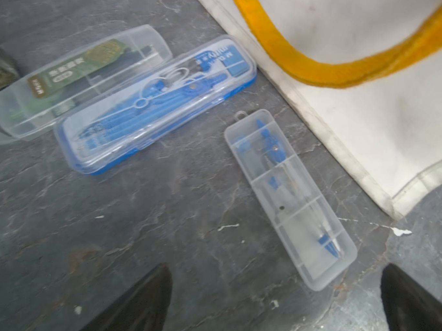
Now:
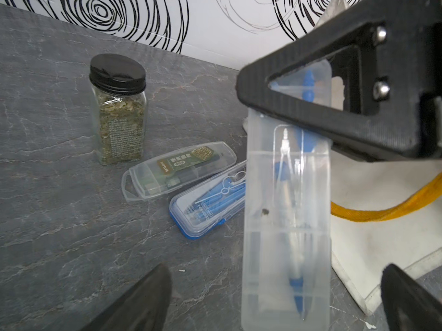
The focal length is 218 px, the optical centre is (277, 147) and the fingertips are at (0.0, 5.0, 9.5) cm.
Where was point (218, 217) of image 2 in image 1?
[130, 140]
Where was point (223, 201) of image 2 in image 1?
[138, 118]
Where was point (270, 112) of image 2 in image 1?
out of view
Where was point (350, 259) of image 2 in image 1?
[369, 145]
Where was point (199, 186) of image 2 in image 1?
[95, 104]
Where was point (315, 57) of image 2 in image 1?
out of view
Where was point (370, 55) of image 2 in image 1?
out of view
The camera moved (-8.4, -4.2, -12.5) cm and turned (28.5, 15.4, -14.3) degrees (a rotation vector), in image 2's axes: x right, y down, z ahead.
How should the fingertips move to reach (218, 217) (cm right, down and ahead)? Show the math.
Same point in image 1: (130, 140)
Lens distortion: small
Corrected for the turn = (130, 140) rotated by (-28.5, -15.4, 14.3) degrees = (-2, 208)
Parallax in x = -2 - 218 = -220 px
Pixels from centre = -2 - 277 = -279 px
Depth = (focal length * move right - pixels from centre * move ahead) / parallax = (218 * (-8.4) - (-279) * (-12.5)) / (-220) = (-1831.2 - 3487.5) / (-220) = -5318.7 / (-220) = 24.2 cm
Right of the camera: about -6.5 cm
Down from the camera: about 7.3 cm
From the fingertips = (right, down, depth) - fingertips = (-6.5, 7.3, 24.2) - (0.0, 5.0, 9.5) = (-6.5, 2.3, 14.7) cm
Between the fingers? no
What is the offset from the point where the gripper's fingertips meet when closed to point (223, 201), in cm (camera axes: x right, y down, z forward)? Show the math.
Same point in image 1: (138, 118)
Lens distortion: small
Corrected for the turn = (138, 118) rotated by (-28.5, -15.4, 14.3) degrees = (32, 183)
Parallax in x = 32 - 223 = -191 px
Pixels from centre = 32 - 277 = -245 px
Depth = (focal length * move right - pixels from centre * move ahead) / parallax = (218 * (-8.4) - (-245) * (-12.5)) / (-191) = (-1831.2 - 3062.5) / (-191) = -4893.7 / (-191) = 25.6 cm
Right of the camera: about -6.3 cm
Down from the camera: about 6.0 cm
From the fingertips = (right, down, depth) - fingertips = (-6.3, 6.0, 25.6) - (0.0, 5.0, 9.5) = (-6.3, 1.0, 16.1) cm
Between the fingers? no
